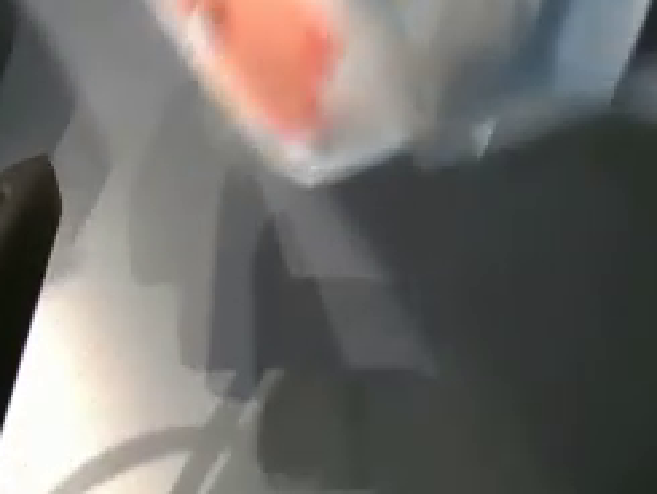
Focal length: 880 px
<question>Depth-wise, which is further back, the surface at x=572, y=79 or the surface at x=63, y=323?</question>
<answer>surface at x=63, y=323</answer>
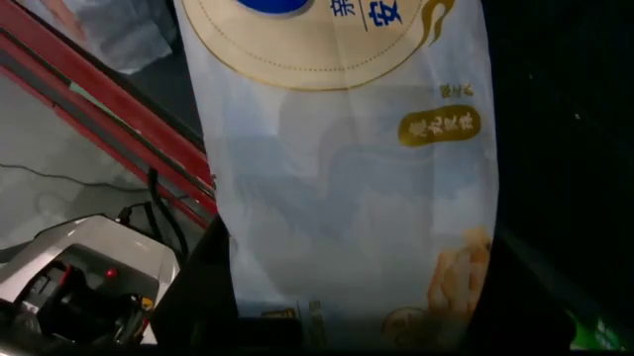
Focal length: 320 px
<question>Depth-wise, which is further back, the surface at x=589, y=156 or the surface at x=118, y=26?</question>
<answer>surface at x=589, y=156</answer>
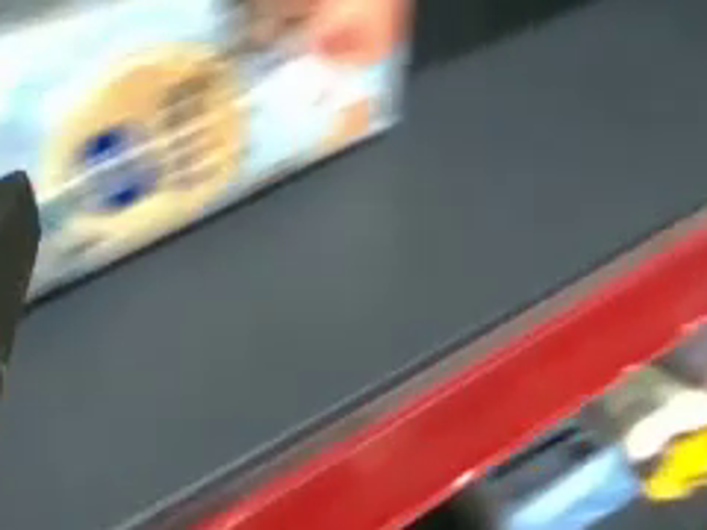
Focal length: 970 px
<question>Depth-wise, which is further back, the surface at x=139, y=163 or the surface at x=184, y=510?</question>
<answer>surface at x=139, y=163</answer>
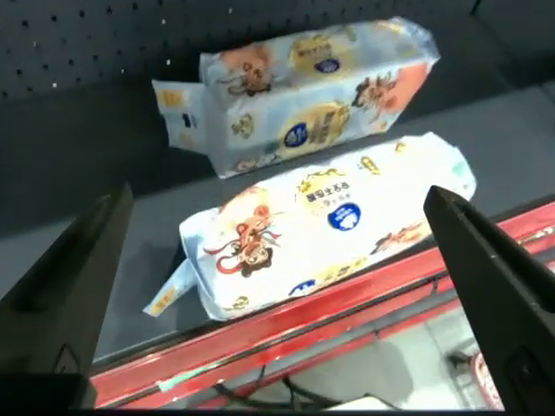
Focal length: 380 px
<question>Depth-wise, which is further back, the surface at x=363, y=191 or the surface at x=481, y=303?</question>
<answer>surface at x=363, y=191</answer>
